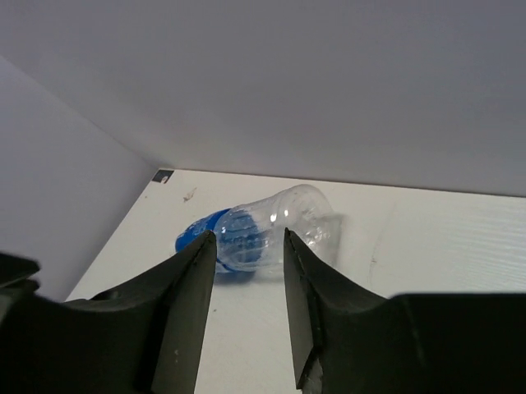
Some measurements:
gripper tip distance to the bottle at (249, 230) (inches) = 5
